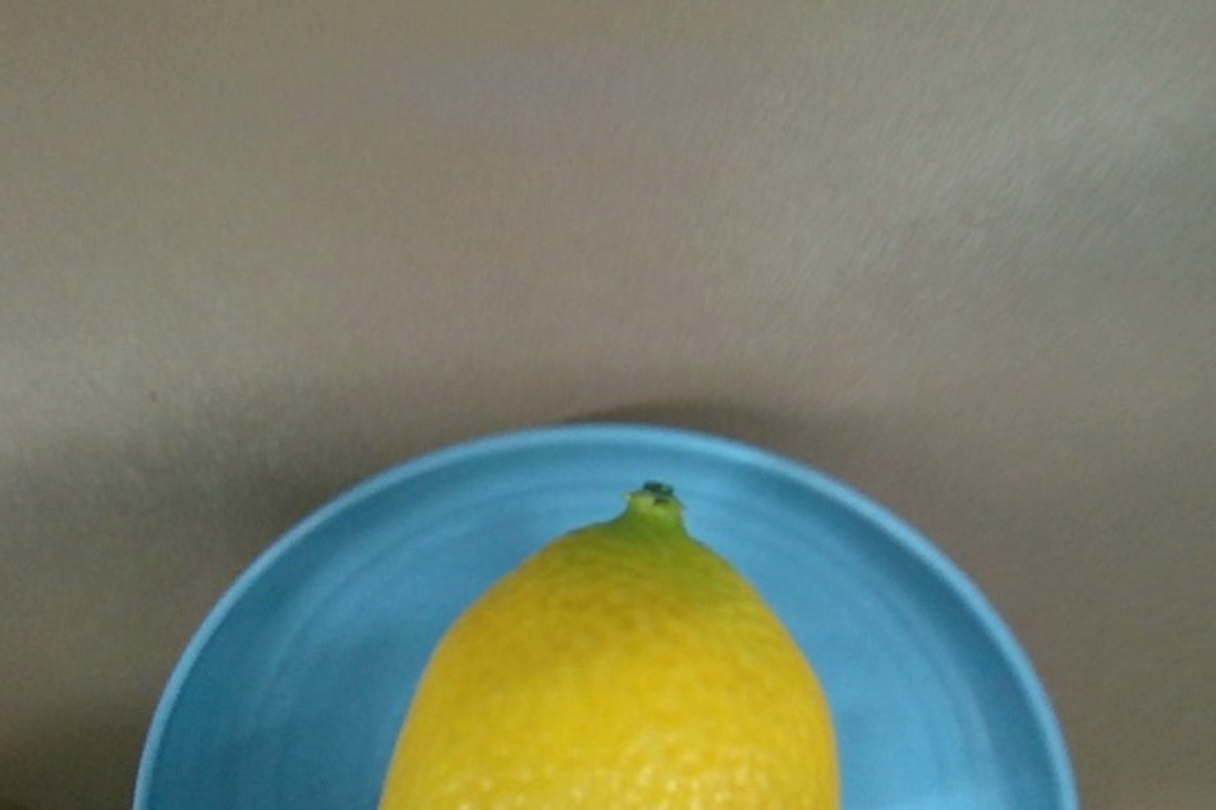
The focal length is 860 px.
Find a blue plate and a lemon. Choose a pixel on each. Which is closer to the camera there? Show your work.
Blue plate: pixel (262, 704), depth ≈ 18.1 cm
Lemon: pixel (615, 771), depth ≈ 9.0 cm
Compare the depths: 9.0 < 18.1
Closer to the camera: lemon
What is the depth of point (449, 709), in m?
0.10
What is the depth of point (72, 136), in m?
0.18
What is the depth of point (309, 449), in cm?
18.8
